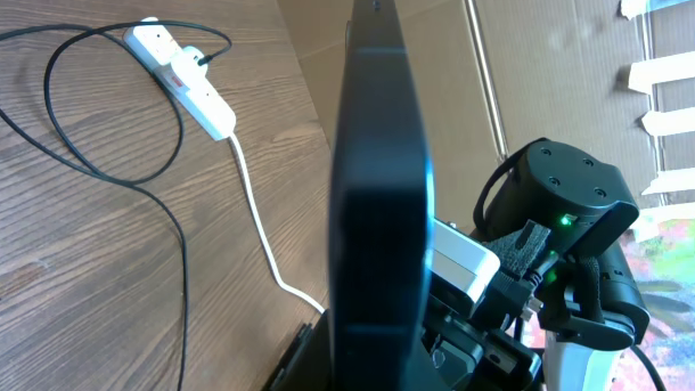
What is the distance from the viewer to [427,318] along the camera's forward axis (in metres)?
0.212

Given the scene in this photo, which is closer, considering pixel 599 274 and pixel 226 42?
pixel 599 274

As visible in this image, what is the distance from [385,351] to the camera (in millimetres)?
60

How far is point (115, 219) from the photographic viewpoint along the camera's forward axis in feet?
1.496

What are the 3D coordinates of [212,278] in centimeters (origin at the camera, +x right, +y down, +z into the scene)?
(-21.0, 12.9, 57.5)

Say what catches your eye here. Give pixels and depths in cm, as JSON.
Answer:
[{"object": "thick white lead", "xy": [258, 222], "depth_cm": 69.6}, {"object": "phone", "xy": [378, 219], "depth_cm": 4.9}, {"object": "socket", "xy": [186, 76], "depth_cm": 53.9}]

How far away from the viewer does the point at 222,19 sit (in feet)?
2.379

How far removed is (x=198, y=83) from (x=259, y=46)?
0.311 meters

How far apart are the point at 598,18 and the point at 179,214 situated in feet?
2.916

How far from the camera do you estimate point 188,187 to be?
56.8 cm

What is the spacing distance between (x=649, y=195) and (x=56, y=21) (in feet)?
3.768

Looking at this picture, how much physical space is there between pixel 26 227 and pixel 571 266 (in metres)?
0.495

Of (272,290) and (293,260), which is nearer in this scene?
(272,290)

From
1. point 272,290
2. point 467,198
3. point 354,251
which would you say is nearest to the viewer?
point 354,251

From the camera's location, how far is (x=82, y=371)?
0.391m

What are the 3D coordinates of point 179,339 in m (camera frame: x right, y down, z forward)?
(-0.229, 0.196, 0.503)

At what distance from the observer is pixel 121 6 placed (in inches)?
20.60

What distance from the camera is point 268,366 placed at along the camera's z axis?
0.646 metres
